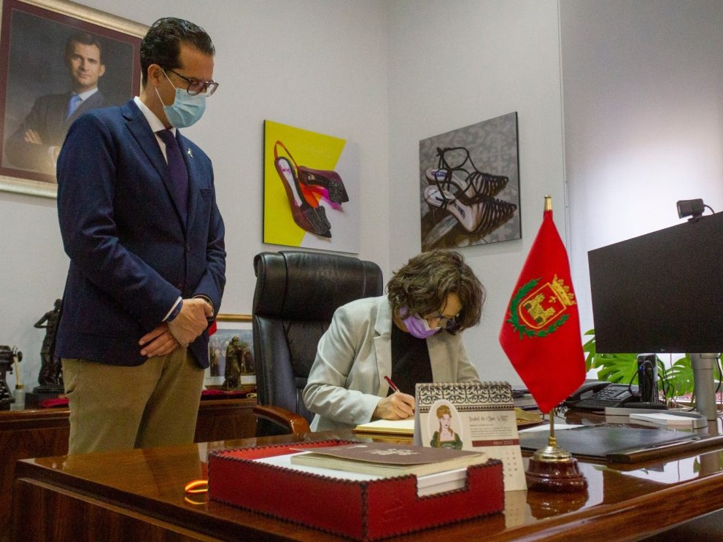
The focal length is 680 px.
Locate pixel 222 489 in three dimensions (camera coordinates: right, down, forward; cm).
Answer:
(-15, 23, 73)

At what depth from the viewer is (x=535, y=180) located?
348 centimetres

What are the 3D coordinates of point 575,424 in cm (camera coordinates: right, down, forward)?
(48, 34, 152)

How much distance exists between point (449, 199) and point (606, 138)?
881mm

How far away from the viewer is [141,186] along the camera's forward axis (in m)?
1.63

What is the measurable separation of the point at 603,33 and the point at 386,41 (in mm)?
1434

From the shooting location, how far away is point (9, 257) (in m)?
2.76

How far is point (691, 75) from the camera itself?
3.39 metres

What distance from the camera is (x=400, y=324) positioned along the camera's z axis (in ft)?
6.69

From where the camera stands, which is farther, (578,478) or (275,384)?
(275,384)

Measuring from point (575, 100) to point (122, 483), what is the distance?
10.3ft

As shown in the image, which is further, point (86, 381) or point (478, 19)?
point (478, 19)

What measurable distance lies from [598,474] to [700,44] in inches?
124

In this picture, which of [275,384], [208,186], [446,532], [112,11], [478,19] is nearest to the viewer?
[446,532]

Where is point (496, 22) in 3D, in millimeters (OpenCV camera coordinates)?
(747, -1373, 3748)

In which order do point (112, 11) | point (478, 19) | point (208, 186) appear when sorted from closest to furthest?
point (208, 186) < point (112, 11) < point (478, 19)

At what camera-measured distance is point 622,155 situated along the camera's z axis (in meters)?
3.46

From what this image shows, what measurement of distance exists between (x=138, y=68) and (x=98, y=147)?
1.75 m

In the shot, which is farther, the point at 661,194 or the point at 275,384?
the point at 661,194

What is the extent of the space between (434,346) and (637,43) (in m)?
2.30

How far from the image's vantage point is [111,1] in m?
3.15

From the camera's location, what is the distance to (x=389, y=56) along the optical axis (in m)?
4.37

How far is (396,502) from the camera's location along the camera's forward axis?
1.91 feet
